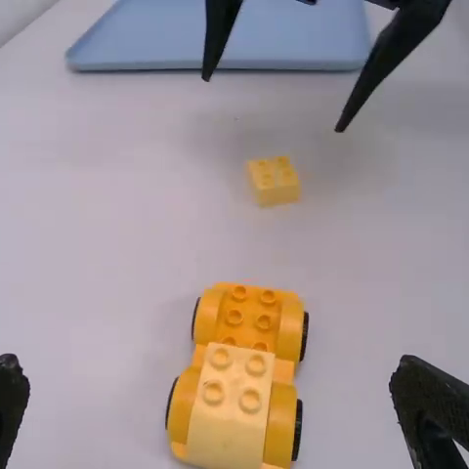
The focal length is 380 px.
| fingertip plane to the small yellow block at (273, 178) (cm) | 20 |
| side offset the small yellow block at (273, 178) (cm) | 5 right |
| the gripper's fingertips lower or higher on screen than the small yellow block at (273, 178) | lower |
